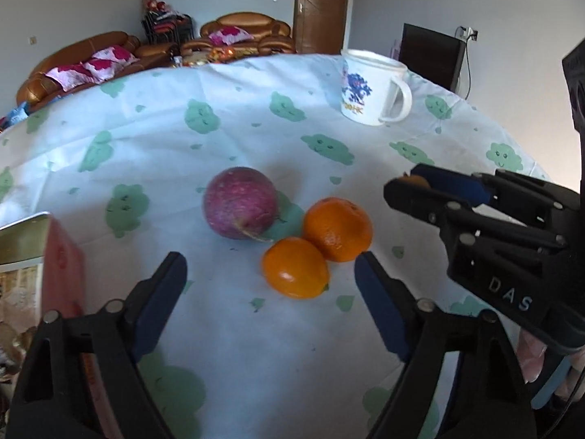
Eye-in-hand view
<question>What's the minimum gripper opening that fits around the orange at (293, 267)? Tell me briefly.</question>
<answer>3 centimeters or so.</answer>
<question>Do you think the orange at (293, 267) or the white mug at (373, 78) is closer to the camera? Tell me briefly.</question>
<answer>The orange, it seems.</answer>
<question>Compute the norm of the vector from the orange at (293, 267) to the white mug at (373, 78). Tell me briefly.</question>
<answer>Looks like 27 centimeters.</answer>
